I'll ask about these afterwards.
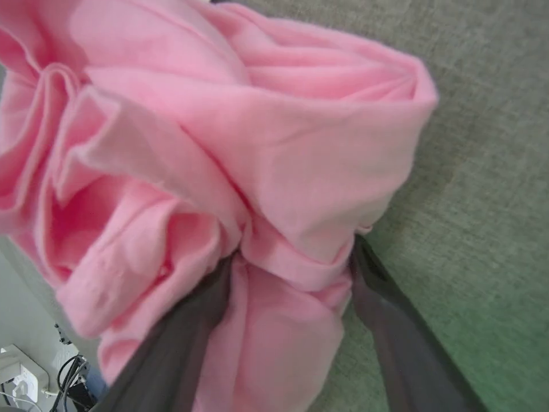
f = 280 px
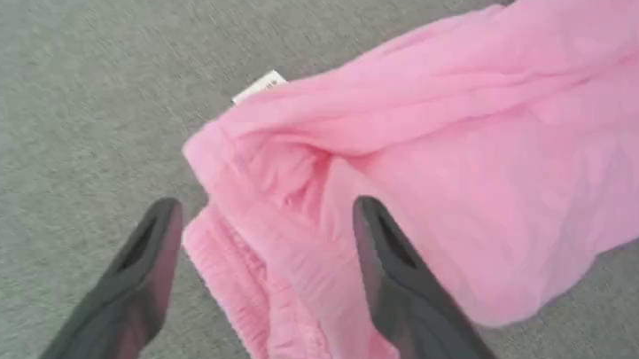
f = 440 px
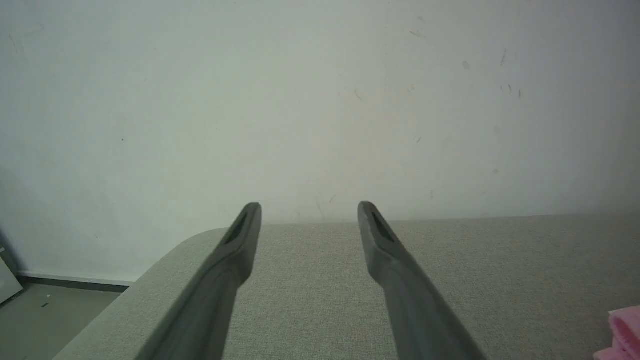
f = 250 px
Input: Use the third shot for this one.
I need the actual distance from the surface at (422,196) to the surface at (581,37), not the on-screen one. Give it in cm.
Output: Approximately 40.0cm.
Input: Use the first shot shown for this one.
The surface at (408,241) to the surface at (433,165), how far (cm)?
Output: About 2.4cm apart.
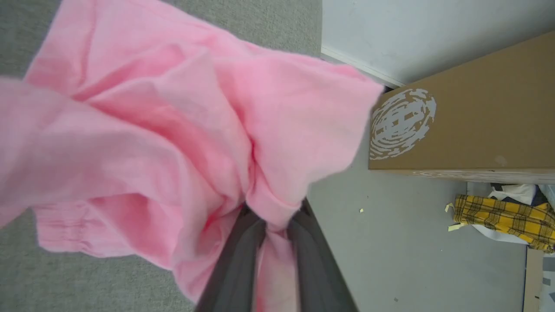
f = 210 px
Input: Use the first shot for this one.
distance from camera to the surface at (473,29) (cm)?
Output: Somewhere near 7.5cm.
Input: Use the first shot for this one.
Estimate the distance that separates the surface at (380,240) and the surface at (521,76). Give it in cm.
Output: It's about 6.0cm.
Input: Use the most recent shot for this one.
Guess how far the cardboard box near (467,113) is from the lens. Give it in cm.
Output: It's roughly 44.3cm from the lens.
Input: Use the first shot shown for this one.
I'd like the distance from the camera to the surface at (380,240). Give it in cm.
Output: I'd say 8.8cm.
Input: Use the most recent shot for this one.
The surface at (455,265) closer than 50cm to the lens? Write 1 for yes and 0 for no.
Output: 0
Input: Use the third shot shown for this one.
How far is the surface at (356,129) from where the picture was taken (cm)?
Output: Approximately 52.6cm.
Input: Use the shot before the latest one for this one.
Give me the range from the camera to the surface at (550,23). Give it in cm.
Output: Maybe 39.6cm.
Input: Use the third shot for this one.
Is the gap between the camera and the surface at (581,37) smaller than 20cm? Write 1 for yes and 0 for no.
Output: 0
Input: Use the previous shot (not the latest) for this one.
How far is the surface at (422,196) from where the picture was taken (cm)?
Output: Approximately 55.9cm.
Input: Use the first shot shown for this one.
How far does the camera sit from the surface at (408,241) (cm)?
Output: It's about 8.5cm away.
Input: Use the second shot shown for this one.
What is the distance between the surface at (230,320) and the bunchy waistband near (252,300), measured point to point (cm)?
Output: Somewhere around 1.0cm.
